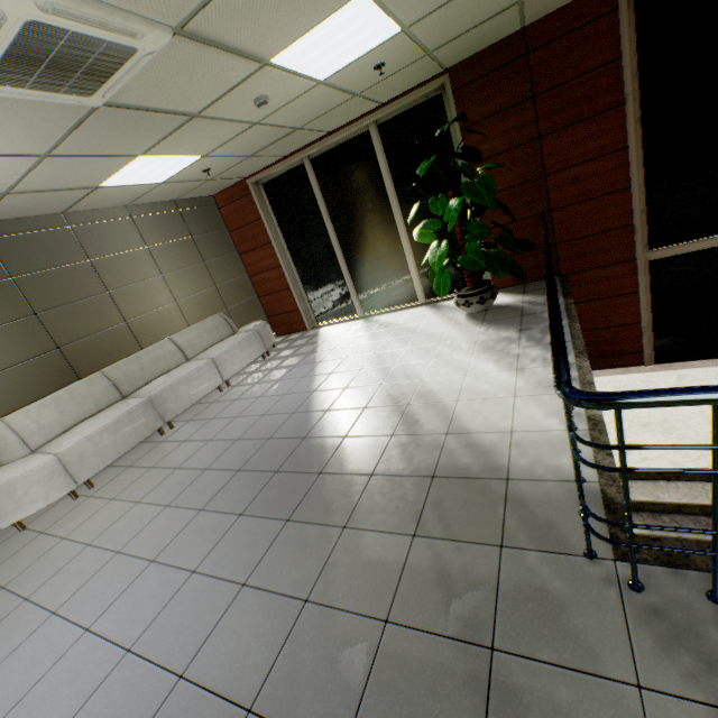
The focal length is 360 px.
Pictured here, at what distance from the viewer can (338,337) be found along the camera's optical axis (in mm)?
6789

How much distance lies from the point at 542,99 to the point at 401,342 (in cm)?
376

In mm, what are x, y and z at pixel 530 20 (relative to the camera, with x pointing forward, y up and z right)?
(4410, 4155, 2102)

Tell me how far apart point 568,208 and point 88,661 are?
6883 mm

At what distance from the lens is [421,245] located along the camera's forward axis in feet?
21.3

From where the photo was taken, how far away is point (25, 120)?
2721mm

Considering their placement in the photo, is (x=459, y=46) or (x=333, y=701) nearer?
(x=333, y=701)

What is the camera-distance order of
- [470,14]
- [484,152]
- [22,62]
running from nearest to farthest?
1. [22,62]
2. [470,14]
3. [484,152]

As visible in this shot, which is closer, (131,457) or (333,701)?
(333,701)

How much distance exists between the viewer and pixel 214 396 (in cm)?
600

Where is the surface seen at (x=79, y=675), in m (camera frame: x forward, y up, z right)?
(2.07, -1.82, -1.61)

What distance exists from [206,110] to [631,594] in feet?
16.1

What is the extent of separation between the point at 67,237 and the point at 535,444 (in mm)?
6485

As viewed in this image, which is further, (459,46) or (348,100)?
(348,100)

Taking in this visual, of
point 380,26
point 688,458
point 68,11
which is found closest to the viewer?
point 68,11

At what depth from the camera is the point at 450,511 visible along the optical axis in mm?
2246

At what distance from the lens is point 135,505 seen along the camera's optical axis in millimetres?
3617

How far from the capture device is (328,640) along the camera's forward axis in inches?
70.1

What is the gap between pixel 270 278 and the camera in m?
7.93

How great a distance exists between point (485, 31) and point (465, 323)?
3484mm

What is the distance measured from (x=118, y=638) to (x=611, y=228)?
690 cm

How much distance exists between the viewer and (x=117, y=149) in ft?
12.4

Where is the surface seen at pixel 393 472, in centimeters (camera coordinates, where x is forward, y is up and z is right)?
(275, -87, 26)
